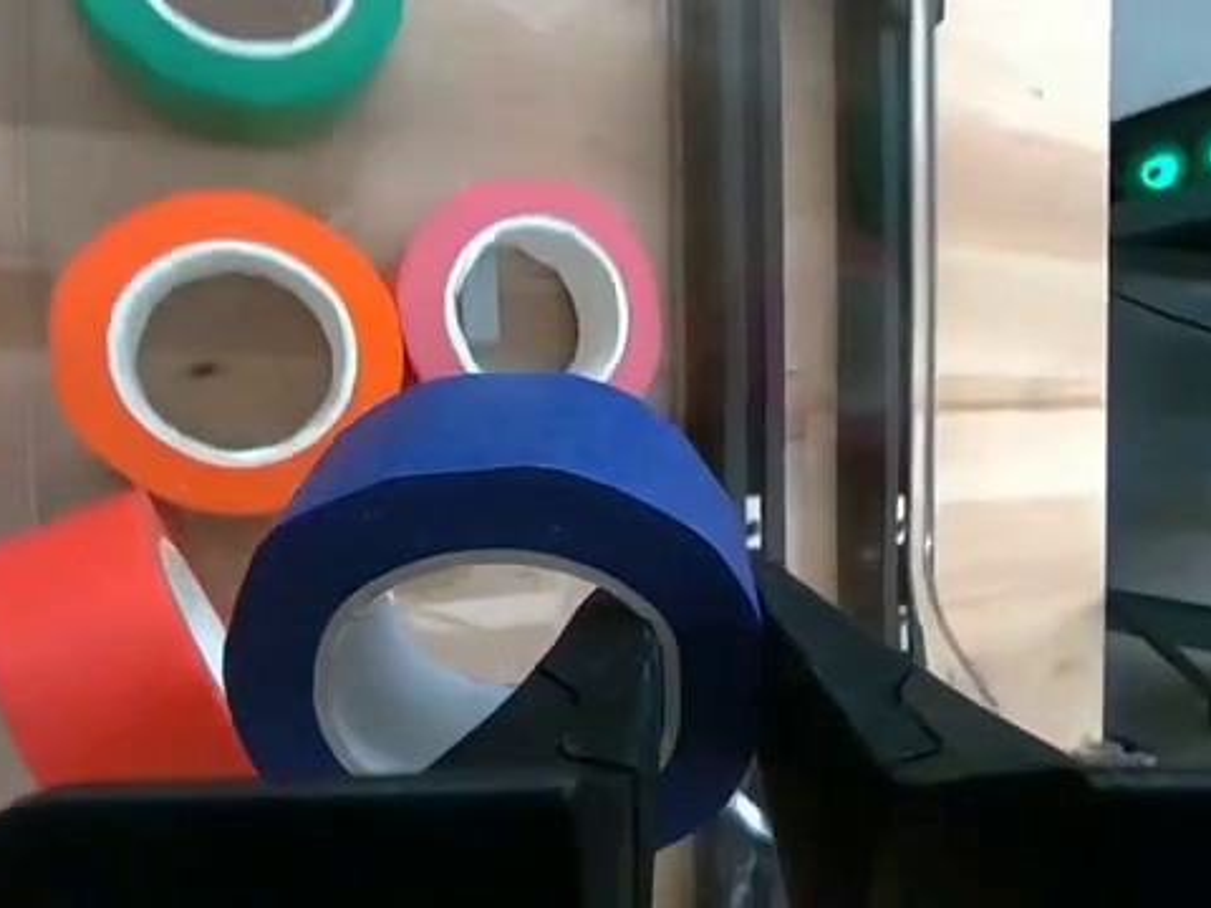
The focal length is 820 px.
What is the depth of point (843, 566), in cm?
25.8
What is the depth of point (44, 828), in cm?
3.5
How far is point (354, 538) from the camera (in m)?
0.077
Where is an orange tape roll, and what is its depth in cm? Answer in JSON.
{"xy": [225, 230], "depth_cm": 15.4}
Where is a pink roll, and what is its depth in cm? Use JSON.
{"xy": [551, 218], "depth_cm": 18.2}
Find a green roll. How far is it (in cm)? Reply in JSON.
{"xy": [243, 89], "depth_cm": 15.6}
